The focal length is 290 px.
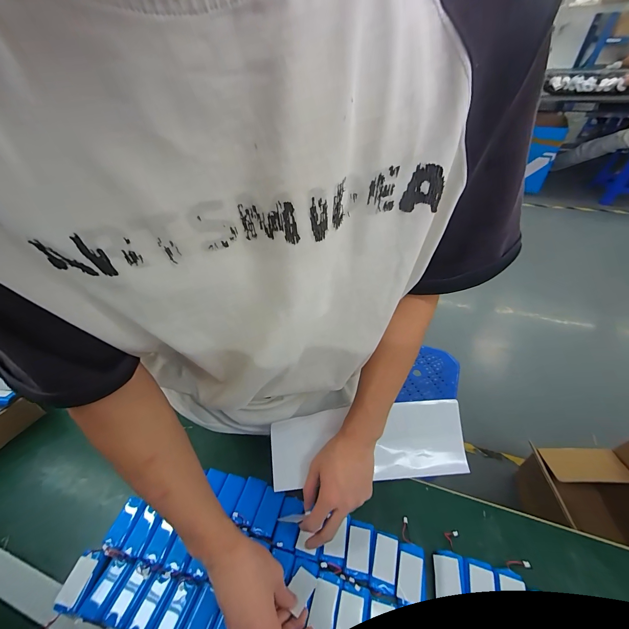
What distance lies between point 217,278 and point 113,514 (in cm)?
50.1

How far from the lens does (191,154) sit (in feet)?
0.536

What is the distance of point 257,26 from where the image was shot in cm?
13.5

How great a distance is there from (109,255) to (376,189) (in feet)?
0.613

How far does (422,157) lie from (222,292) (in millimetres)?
183

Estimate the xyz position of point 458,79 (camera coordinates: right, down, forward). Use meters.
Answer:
(0.089, -0.146, 0.182)

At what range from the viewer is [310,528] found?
385 millimetres

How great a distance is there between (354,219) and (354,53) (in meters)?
0.100

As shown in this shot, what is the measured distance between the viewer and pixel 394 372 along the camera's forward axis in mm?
388

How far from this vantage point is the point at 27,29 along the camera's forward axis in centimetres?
12.1

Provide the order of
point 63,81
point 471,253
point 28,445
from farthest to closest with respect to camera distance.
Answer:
point 28,445
point 471,253
point 63,81

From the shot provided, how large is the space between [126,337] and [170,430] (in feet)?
0.423

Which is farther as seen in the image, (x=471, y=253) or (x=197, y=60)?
(x=471, y=253)

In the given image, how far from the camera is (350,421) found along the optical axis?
410 mm

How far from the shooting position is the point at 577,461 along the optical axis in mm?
953

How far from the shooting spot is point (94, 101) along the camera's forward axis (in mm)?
139

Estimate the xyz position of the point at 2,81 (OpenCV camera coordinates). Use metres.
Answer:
(-0.138, -0.104, 0.131)

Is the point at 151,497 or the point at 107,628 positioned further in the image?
the point at 107,628

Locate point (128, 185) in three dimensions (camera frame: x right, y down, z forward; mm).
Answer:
(-104, -72, 164)

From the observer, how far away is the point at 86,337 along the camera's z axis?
25.1cm

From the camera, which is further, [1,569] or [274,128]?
[1,569]

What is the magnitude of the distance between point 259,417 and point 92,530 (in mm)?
330

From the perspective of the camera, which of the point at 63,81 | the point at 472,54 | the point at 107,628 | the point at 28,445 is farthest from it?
the point at 28,445
